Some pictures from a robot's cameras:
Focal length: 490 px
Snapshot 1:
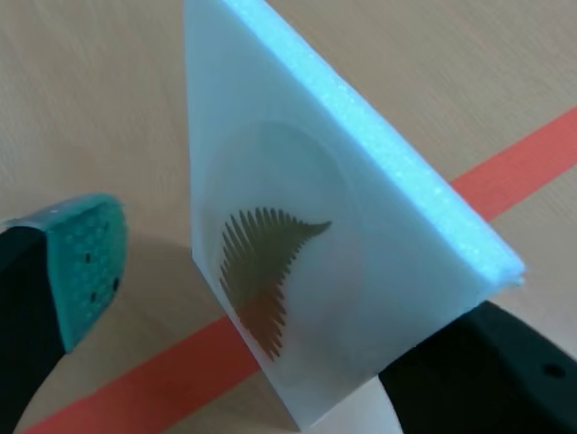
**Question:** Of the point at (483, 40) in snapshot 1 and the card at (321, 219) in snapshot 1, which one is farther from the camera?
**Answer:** point at (483, 40) in snapshot 1

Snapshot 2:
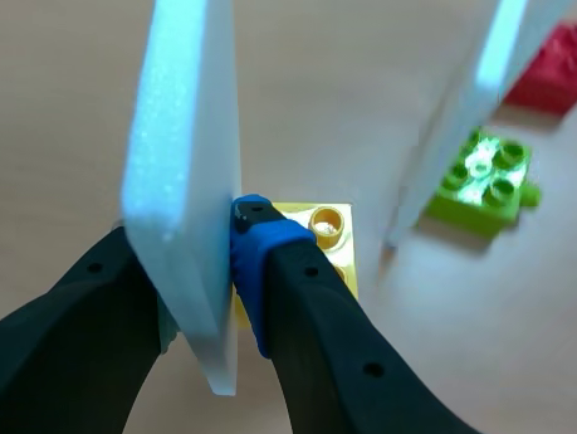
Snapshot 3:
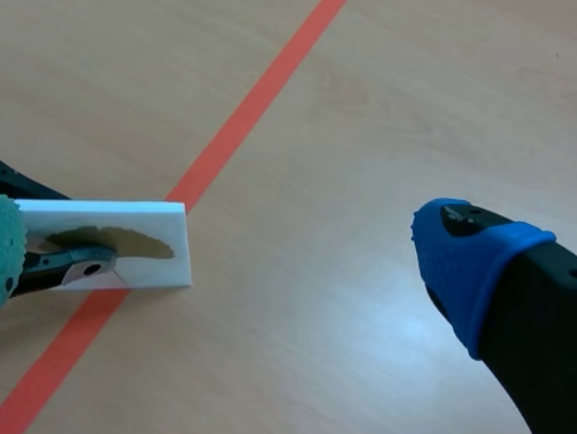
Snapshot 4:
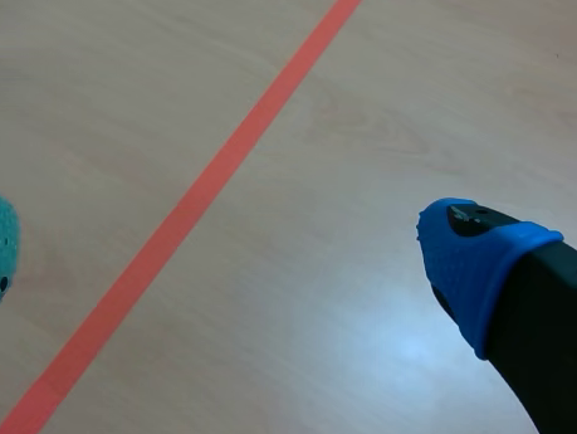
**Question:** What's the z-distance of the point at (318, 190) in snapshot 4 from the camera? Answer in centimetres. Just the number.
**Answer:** 37.1

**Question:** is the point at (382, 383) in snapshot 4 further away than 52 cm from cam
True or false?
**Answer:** false

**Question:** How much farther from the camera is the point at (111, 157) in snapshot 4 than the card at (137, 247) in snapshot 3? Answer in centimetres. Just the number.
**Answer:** 10.3

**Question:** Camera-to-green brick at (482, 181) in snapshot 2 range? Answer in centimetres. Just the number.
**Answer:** 18.4

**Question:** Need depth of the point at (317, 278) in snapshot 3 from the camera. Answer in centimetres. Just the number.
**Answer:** 32.8

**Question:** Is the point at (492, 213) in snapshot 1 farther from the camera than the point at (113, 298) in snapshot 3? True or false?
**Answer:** false

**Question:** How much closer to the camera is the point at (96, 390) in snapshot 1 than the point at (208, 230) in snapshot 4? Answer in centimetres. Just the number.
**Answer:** 20.0

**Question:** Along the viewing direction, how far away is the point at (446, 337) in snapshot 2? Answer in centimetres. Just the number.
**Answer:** 18.6

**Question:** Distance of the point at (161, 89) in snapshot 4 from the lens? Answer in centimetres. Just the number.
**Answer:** 40.0

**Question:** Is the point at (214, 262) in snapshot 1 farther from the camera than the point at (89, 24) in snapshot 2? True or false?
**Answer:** false

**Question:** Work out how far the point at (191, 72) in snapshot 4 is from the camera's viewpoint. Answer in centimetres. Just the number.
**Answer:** 41.2

